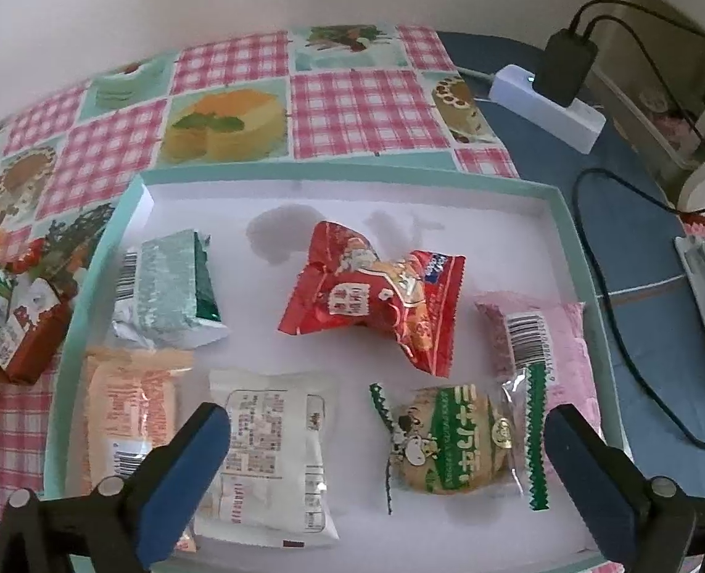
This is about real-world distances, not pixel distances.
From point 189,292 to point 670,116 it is 64.9 centimetres.
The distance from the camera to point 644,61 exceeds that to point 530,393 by 20.7 centimetres.
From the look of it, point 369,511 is 15.4 centimetres from the camera.
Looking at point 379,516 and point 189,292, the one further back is point 189,292.
